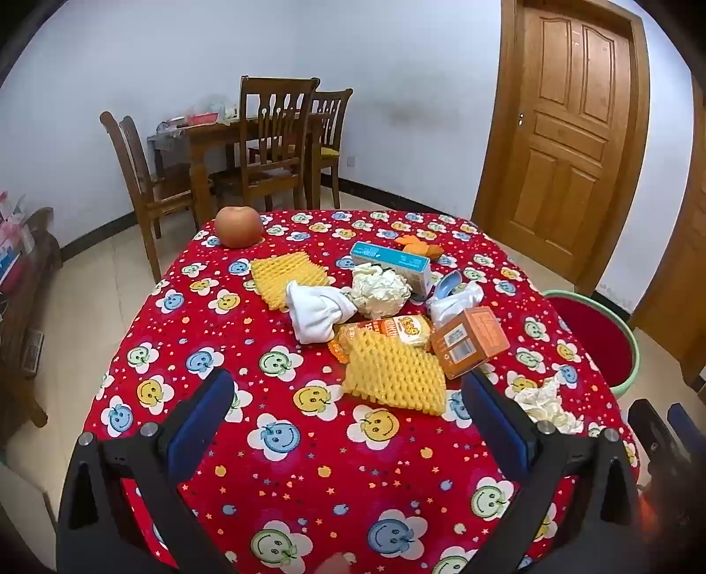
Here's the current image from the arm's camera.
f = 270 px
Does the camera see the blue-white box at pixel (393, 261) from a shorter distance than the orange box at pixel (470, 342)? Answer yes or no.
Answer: no
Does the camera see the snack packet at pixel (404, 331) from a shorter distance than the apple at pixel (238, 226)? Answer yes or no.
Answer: yes
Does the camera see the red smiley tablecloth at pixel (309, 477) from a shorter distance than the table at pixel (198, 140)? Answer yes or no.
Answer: yes
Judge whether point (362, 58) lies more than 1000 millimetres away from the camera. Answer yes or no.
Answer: yes
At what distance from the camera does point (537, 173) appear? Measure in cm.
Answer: 136.3 centimetres
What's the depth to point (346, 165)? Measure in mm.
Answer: 2206 millimetres
